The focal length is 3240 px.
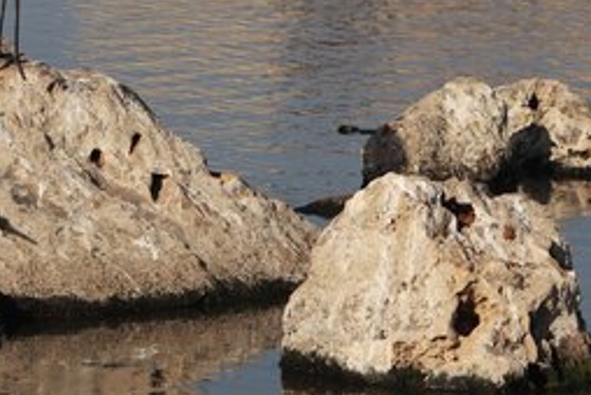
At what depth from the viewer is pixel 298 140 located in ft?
103

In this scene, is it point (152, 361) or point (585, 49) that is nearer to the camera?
point (152, 361)

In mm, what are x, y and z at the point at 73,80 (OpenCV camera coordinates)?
(-1812, -958, 26415)

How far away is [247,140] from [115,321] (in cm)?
593

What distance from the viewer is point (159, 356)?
24.6 meters

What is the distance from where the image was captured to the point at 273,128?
31810 millimetres

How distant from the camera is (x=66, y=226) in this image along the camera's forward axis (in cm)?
2586

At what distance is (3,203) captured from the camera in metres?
25.9

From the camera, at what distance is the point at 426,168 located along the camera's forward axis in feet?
96.6

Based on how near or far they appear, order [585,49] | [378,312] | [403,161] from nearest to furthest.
[378,312] → [403,161] → [585,49]

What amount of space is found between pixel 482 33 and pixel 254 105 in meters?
5.11

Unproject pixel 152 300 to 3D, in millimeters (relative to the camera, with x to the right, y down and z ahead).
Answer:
(-1140, 825, 25819)

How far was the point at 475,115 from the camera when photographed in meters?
29.8

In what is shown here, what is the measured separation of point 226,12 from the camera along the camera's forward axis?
1499 inches

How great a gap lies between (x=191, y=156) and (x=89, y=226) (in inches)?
47.3

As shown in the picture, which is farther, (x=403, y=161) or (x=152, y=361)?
(x=403, y=161)

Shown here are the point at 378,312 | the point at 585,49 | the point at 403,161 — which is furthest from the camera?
the point at 585,49

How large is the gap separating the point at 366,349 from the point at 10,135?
4205mm

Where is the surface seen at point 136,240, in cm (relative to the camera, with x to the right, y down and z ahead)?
(-127, 34, 2592)

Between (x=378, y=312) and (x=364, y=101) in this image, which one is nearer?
(x=378, y=312)

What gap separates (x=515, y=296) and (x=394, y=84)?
36.4 ft

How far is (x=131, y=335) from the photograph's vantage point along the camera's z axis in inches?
992

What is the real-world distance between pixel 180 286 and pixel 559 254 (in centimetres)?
335
